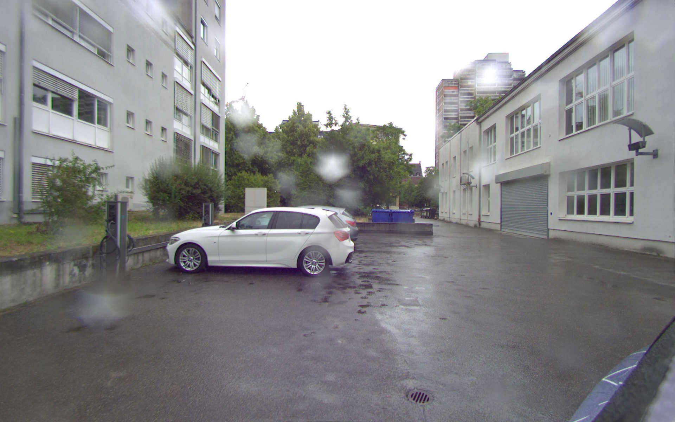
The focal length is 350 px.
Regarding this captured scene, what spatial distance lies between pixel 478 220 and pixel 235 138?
88.4 ft

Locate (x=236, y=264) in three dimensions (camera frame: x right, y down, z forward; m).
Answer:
(-2.07, 1.18, 7.49)

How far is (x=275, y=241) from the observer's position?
7.47m

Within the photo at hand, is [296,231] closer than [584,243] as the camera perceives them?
Yes

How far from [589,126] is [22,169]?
2127 cm

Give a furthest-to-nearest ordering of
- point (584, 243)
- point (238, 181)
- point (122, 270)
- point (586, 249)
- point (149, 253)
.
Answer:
point (238, 181)
point (584, 243)
point (586, 249)
point (149, 253)
point (122, 270)

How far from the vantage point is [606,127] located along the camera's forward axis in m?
13.5

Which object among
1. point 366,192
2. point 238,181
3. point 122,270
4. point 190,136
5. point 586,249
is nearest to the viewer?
point 122,270

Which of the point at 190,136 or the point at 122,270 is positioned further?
the point at 190,136

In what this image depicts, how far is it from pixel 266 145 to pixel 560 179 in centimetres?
3231

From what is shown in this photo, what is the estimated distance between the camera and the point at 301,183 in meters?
28.3

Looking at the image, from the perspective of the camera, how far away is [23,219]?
1084 centimetres

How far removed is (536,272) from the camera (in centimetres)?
803

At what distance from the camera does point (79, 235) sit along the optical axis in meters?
7.72

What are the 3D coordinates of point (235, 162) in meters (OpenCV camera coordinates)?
(-11.08, -4.78, 39.58)

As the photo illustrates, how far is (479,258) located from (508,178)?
1377 centimetres

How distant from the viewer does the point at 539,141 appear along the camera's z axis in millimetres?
19811

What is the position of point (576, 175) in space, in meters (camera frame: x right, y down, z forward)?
(11.57, -1.43, 16.61)

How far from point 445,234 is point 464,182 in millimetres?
14053

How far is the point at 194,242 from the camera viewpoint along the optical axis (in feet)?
24.7

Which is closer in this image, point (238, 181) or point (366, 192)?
point (238, 181)

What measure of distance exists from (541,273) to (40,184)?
1115 cm

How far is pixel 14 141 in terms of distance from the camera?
35.5ft
